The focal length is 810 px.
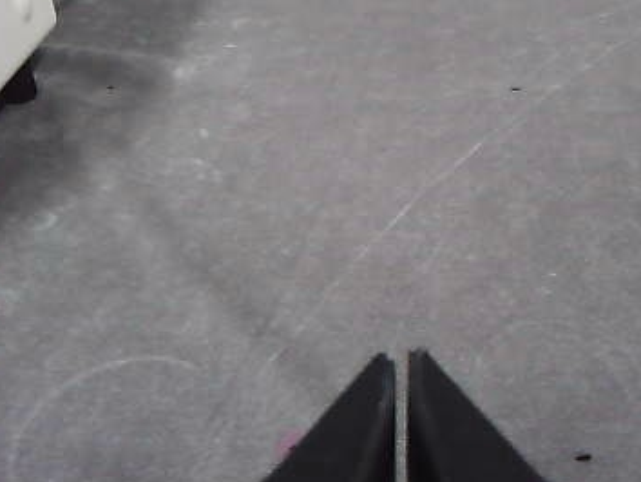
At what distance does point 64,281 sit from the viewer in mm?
330

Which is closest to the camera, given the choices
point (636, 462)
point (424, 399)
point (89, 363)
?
point (424, 399)

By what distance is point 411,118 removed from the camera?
417 millimetres

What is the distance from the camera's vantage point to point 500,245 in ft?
1.086

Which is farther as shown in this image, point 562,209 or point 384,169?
point 384,169

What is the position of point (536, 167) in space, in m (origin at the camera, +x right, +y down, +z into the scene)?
(0.101, -0.034, 0.375)

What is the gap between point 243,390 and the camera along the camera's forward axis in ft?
0.918

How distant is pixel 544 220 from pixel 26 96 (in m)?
0.284

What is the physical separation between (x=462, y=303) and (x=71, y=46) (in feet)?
1.050

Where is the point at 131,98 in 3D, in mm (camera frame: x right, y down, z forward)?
(-102, -77, 450)

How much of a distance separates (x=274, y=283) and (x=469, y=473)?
9.37 inches

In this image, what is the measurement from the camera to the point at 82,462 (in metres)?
0.261

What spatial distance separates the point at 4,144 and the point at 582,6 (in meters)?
0.364

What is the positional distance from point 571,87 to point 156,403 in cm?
28.3

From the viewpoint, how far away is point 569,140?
392 mm

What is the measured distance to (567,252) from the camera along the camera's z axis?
0.325 meters

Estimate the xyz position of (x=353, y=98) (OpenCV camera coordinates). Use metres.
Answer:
(0.018, -0.077, 0.439)

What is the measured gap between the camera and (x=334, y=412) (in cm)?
10.2

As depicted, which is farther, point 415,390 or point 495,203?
point 495,203

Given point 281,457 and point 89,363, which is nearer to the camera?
point 281,457

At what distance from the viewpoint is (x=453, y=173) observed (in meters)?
0.376

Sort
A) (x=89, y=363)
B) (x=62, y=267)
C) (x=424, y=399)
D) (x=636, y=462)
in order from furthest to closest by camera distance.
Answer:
(x=62, y=267) > (x=89, y=363) > (x=636, y=462) > (x=424, y=399)

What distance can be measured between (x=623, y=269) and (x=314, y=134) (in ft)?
0.553
